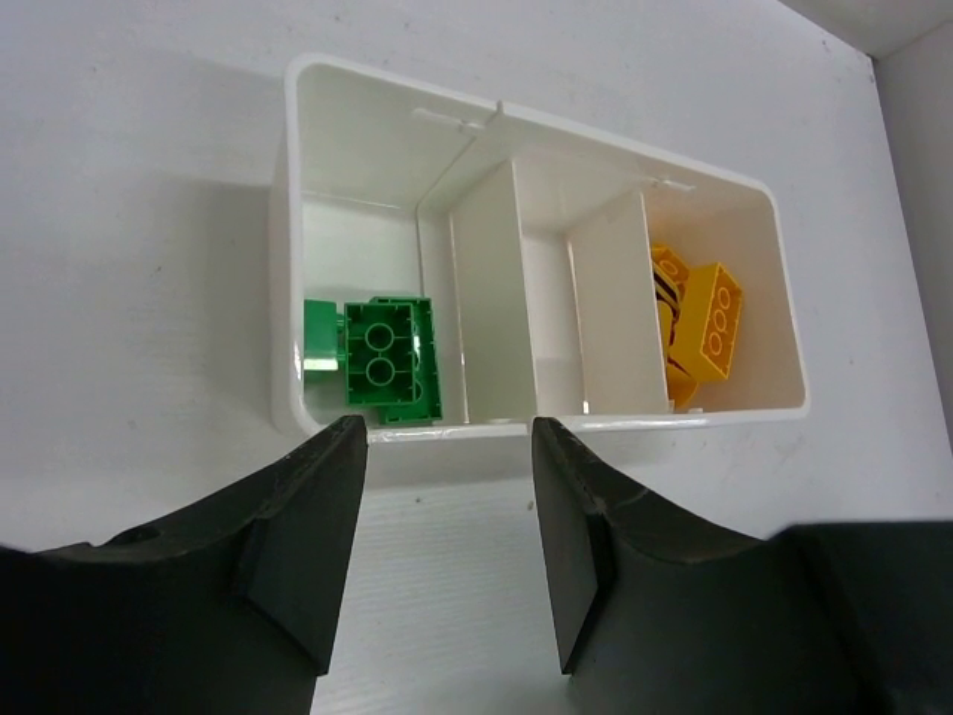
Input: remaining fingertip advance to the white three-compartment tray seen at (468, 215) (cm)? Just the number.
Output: 18.0
